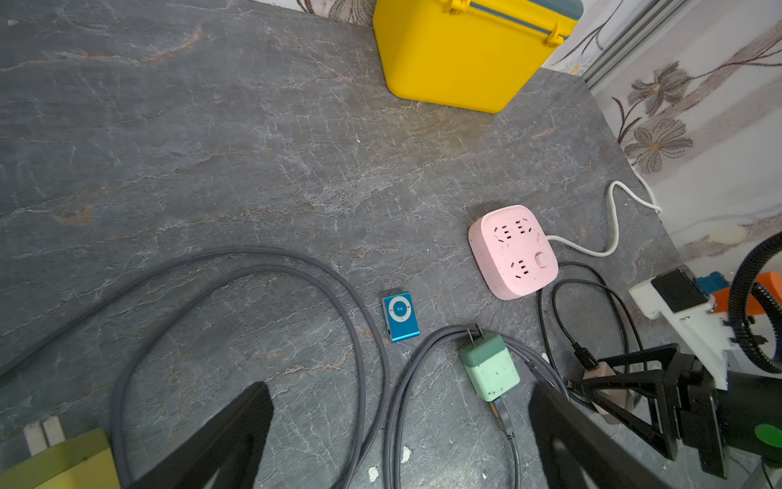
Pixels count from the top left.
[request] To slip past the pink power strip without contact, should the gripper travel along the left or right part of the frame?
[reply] left
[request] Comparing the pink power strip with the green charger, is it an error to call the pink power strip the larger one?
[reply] no
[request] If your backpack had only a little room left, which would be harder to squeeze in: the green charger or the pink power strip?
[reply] the pink power strip
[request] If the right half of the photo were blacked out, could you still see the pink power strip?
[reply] no
